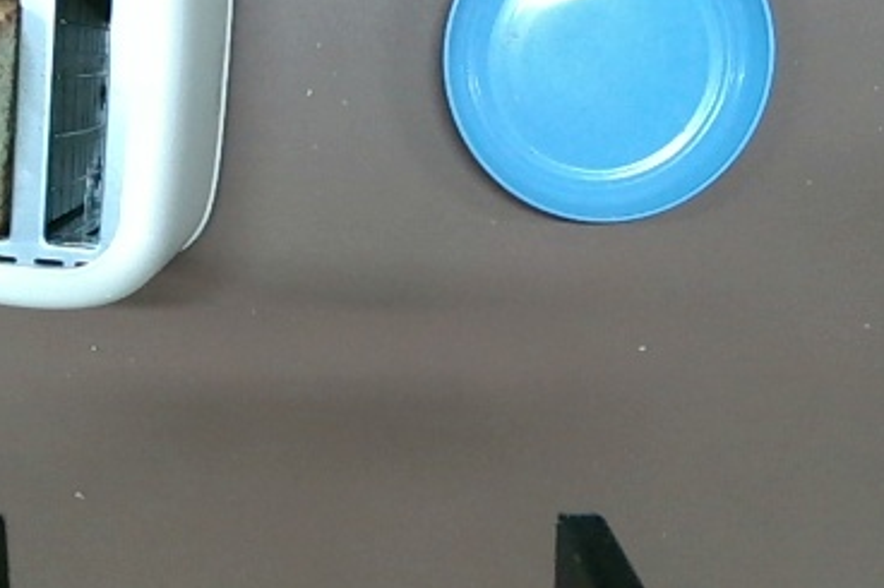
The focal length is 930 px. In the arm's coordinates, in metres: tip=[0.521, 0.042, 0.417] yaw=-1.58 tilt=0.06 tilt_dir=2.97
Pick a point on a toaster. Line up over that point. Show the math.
Toaster: pixel (157, 56)
Spot straight below the gripper: (335, 179)
Gap right in the image ≈ -0.074 m
Gap up in the image ≈ 0.081 m
Image right, in the arm's axes = (cos(yaw), sin(yaw)) = (cos(-1.58), sin(-1.58)) = (-0.009, -1.000)
Image up, in the arm's axes = (-sin(yaw), cos(yaw)) = (1.000, -0.009)
Move = gap right · image right + gap up · image up = -0.074 · (-0.009, -1.000) + 0.081 · (1.000, -0.009) = (0.082, 0.073) m
New position = tip + move = (0.521, 0.042) + (0.082, 0.073) = (0.603, 0.115) m
Distance to move = √(0.082² + 0.073²) = 0.110 m
Lined up to begin with (within 0.02 m)? 0.110 ≥ 0.02, so no
